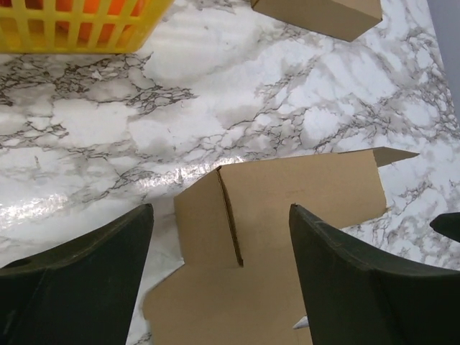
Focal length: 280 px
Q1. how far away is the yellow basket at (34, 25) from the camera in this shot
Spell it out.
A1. seven inches

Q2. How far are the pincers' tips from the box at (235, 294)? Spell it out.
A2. six inches

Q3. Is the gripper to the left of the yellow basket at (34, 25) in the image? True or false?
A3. false

